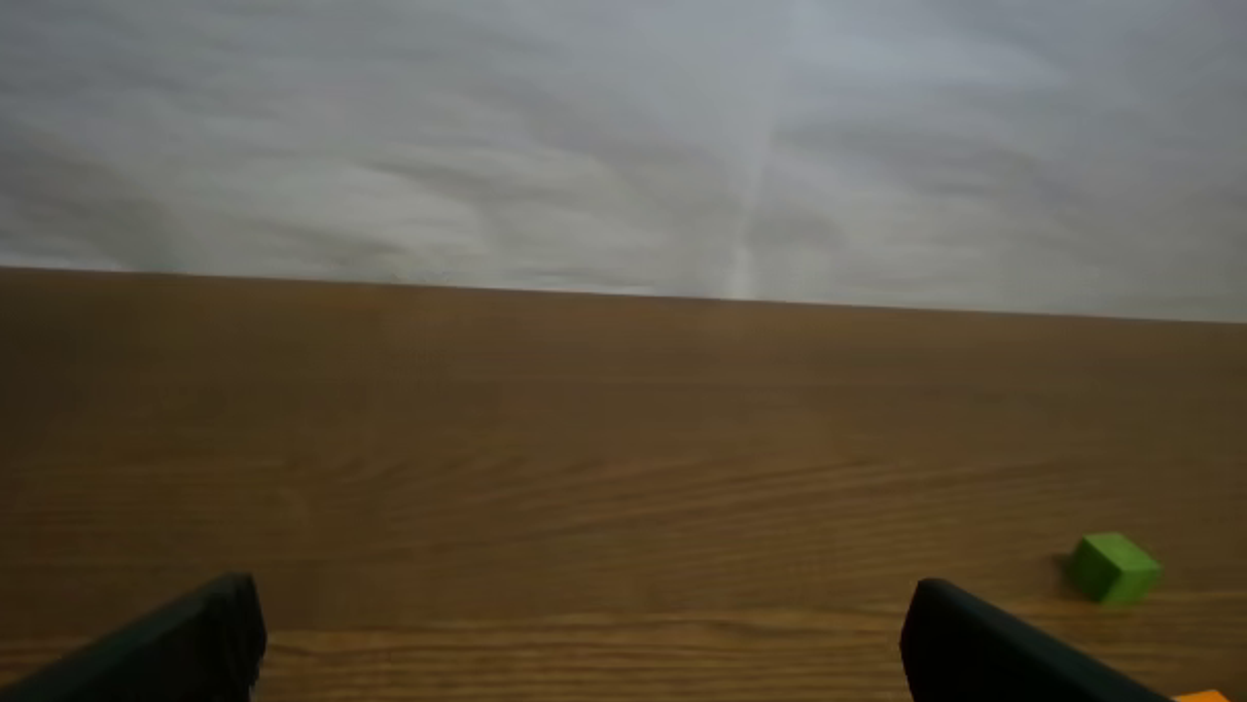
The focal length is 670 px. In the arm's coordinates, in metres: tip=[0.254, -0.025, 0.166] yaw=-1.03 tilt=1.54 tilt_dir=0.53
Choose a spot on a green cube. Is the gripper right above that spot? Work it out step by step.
Green cube: at (1118, 567)
Spot straight below the gripper: below the picture
Error right in the picture ~ 0.291 m
Error up in the picture ~ 0.205 m
Picture right, in the arm's axes = (cos(yaw), sin(yaw)) = (cos(-1.03), sin(-1.03)) = (0.515, -0.857)
Picture up, in the arm's axes = (-sin(yaw), cos(yaw)) = (0.857, 0.515)
Move = error right * picture right + error up * picture up = 0.291 * (0.515, -0.857) + 0.205 * (0.857, 0.515) = (0.326, -0.144) m
Goal = tip + move = (0.254, -0.025) + (0.326, -0.144) = (0.580, -0.169) m
Length of the move = sqrt(0.326**2 + (-0.144)**2) = 0.356 m
Lined up (within 0.02 m)? 0.356 >= 0.02, so no
